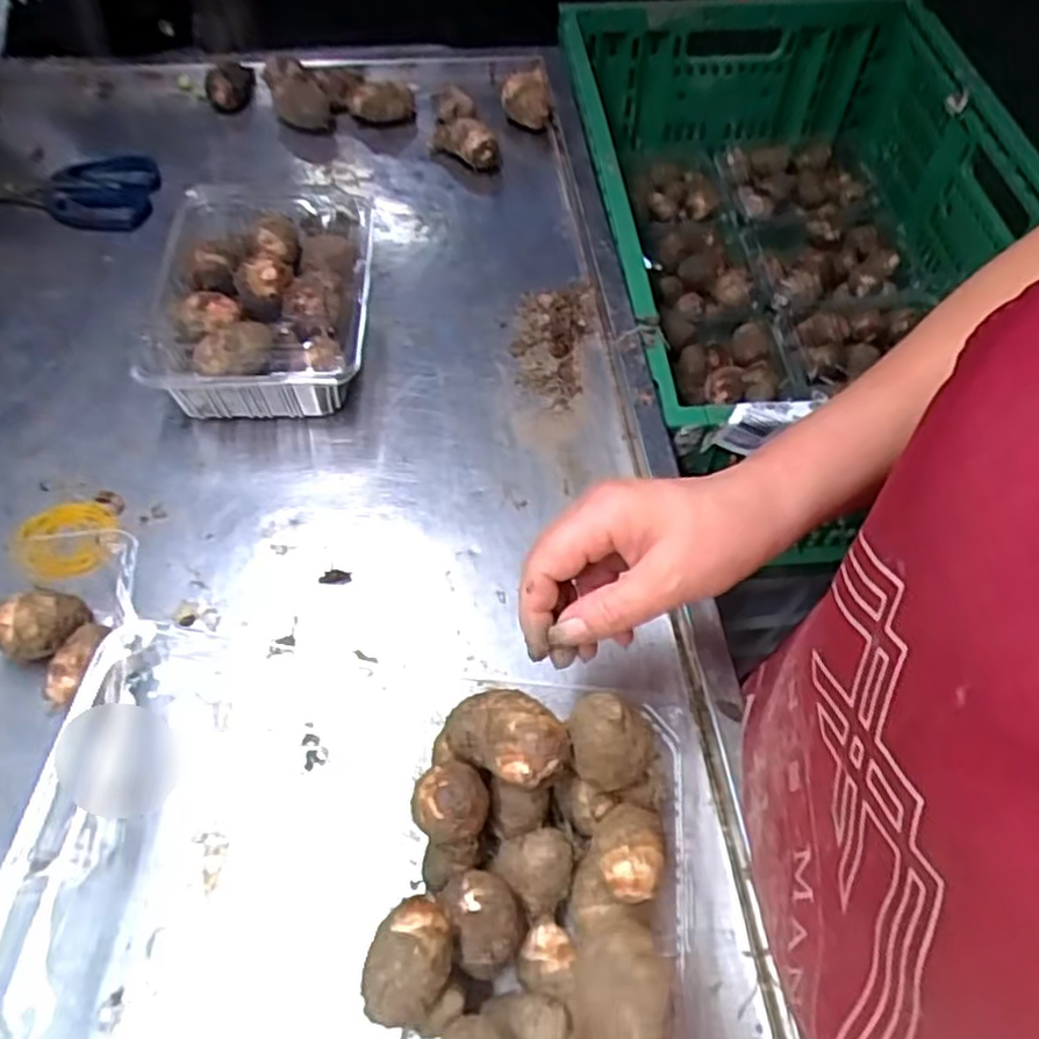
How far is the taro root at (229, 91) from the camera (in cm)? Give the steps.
Edge pixels: (229, 60), (229, 115)
Physical span ≈ 4.7 cm
Span in the image = 115 - 60 = 55 px
Focal length ≈ 790 px
Distance = focal length × physical span / span in the image = 790 × 4.7 / 55 = 67.5 cm
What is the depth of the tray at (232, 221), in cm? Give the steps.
Edge pixels: (141, 334), (366, 334)
Physical span ≈ 15.0 cm
Span in the image = 366 - 141 = 225 px
Distance = focal length × physical span / span in the image = 790 × 15.0 / 225 = 52.7 cm
